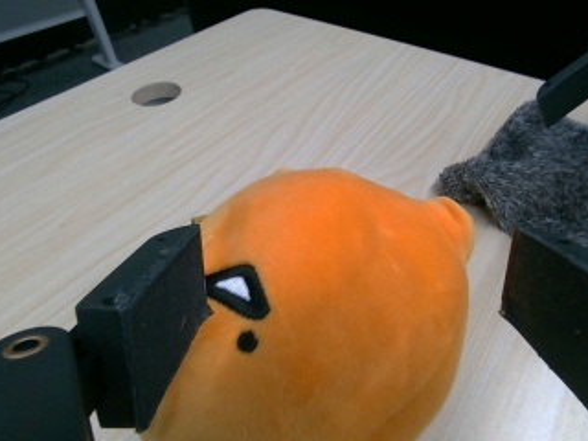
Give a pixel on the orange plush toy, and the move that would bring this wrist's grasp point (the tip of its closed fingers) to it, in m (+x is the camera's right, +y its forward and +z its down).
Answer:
(335,304), offset (-0.004, 0.007, 0.018)

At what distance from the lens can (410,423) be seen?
0.125 metres

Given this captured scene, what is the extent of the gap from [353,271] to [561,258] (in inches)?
2.37

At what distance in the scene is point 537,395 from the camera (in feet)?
0.617

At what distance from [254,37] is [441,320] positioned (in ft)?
1.512

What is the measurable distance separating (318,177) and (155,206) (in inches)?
7.32

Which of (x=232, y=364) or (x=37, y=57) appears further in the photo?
(x=37, y=57)

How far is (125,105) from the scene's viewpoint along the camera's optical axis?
400mm

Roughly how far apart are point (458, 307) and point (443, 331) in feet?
0.042

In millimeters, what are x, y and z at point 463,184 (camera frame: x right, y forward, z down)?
(117, 268, -25)

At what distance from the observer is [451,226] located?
157 mm

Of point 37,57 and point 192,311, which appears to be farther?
point 37,57

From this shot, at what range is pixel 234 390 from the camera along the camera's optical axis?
10.9 cm

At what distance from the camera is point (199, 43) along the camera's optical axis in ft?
1.619

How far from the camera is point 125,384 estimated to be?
0.221 ft

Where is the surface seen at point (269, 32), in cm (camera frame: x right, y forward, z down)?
(-3.1, 50.7, -23.8)

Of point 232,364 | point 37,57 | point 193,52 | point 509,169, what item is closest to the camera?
point 232,364

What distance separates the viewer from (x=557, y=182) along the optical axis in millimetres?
237
